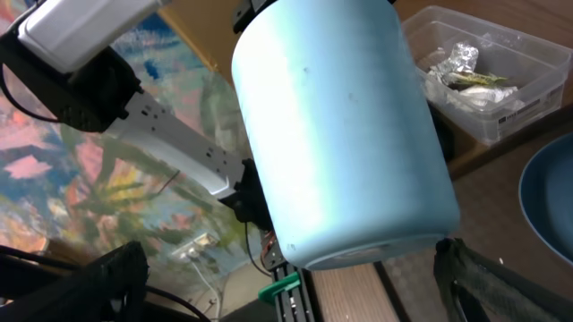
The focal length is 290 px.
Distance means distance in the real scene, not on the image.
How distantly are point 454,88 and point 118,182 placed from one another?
1235 mm

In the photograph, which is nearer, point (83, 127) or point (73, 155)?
point (83, 127)

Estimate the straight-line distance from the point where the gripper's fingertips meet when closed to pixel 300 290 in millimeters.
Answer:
414

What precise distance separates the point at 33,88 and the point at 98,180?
3.354 ft

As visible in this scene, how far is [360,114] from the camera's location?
8.5 centimetres

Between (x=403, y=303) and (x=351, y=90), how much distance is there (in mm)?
394

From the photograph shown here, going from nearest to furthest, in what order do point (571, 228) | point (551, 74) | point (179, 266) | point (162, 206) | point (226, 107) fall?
point (571, 228) < point (551, 74) < point (226, 107) < point (162, 206) < point (179, 266)

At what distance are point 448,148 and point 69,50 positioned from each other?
1.730 ft

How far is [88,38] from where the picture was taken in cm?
27.2

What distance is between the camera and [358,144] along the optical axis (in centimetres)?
8.2

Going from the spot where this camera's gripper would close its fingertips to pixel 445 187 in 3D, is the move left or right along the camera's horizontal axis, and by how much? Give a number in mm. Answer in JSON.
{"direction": "right", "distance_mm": 46}

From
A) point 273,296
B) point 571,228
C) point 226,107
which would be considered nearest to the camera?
point 571,228

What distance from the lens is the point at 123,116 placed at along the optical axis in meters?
0.365

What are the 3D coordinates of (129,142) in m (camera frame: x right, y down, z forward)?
(-0.206, -0.023, 0.386)

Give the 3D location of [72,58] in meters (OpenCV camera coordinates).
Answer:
(-0.212, -0.101, 0.288)

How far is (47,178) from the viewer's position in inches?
44.88

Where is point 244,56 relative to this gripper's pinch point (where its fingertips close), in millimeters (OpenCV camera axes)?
(-14, -73, 12)

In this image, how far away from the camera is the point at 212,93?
102.1cm

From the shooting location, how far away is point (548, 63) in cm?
40.2

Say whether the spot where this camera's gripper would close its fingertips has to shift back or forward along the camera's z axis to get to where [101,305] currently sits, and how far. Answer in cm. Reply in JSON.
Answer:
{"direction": "back", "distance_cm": 2.2}

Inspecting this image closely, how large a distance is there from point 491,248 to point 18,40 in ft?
1.886

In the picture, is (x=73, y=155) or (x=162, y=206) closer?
(x=73, y=155)

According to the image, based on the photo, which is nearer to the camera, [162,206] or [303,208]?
[303,208]

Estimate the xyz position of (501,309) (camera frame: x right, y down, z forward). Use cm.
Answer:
(5.0, 3.4, 6.6)

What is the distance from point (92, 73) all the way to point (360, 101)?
362 millimetres

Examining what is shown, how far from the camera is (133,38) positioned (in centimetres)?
87.3

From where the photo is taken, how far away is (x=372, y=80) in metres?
0.088
